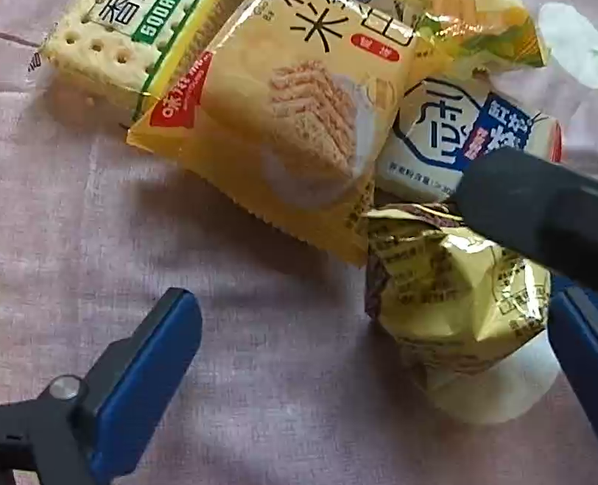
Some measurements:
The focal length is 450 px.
please estimate depth for the point at (56, 109)
[cm]
=> The depth of the point at (56, 109) is 14.1 cm.
Given the point at (32, 258) and the point at (537, 284), return the one closer to the camera.
=> Comparing the point at (32, 258) with the point at (537, 284), the nearer to the camera is the point at (537, 284).
How far is the point at (258, 139) from where the picture was taken in cm?
=> From the lens, the point at (258, 139) is about 12.5 cm away.
Find the depth of the point at (454, 317). [cm]
=> The depth of the point at (454, 317) is 10.8 cm.
What's the camera depth reading for the point at (511, 315) in cm?
=> The distance between the lens and the point at (511, 315) is 10.3 cm.
